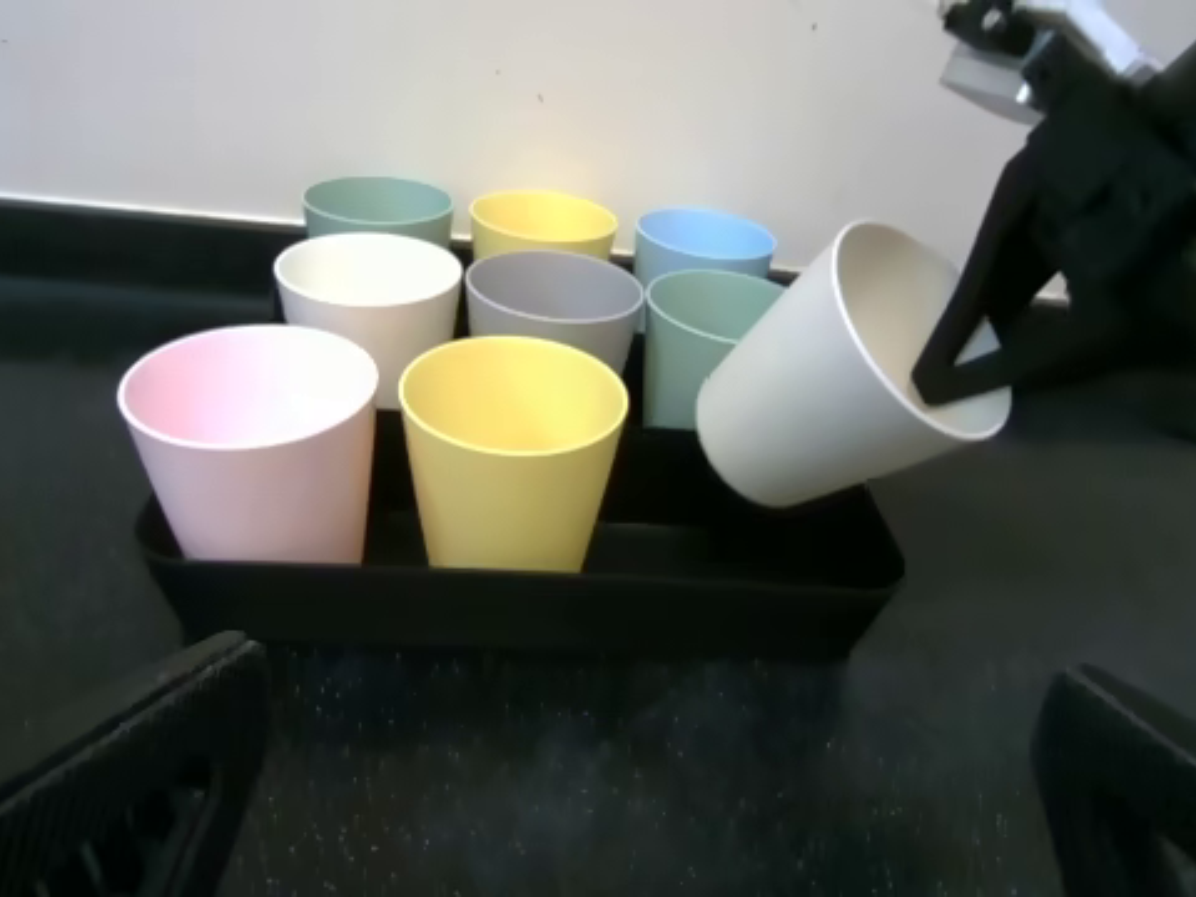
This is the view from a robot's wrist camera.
**If the robot visits the white cup at (813, 414) first and then the yellow cup at (514, 399), which way does it travel between them, right or left?**
Left.

**If the image were flipped only top to bottom, which side of the pale pink cup at (242, 399) would the white cup at (813, 414) be on, left or right?**
Right.

**If someone who confuses left with right were asked to point at the object on the left here, which would they point at, the pale pink cup at (242, 399) or the yellow cup at (514, 399)?**
The yellow cup.

